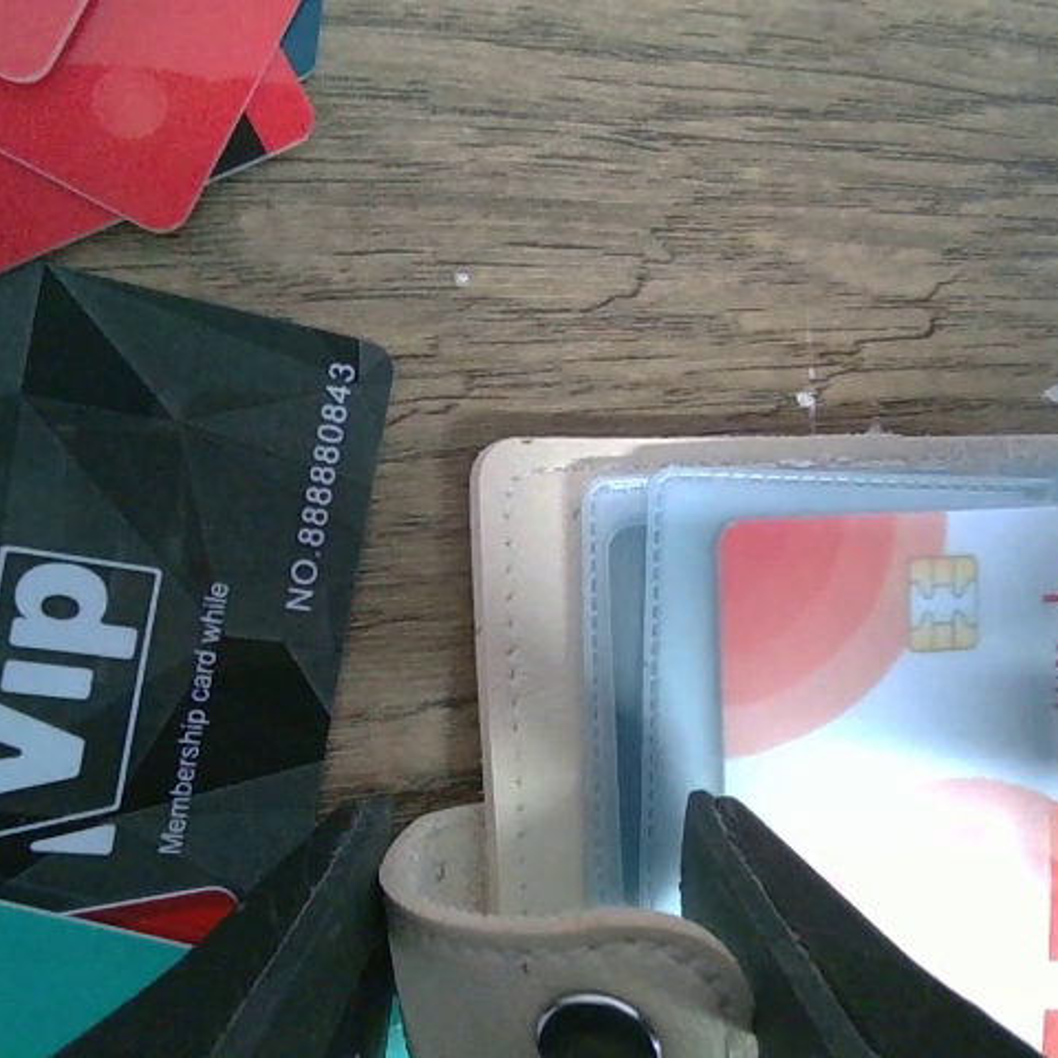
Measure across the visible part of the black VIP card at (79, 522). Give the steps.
Actual size ≈ 6.2 cm
Edge pixels: (13, 898), (121, 286)
Size in the image = sqrt((121 - 13)^2 + (898 - 286)^2) = 621 px
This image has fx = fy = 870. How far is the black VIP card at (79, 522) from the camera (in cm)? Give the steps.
Depth = focal length * actual size / size in the image = 870 * 6.2 / 621 = 8.7 cm
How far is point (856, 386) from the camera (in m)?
0.116
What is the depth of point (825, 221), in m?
0.113
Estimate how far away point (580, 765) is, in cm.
9.7
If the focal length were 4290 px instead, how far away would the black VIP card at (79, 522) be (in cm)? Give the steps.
Depth = focal length * actual size / size in the image = 4290 * 6.2 / 621 = 42.8 cm
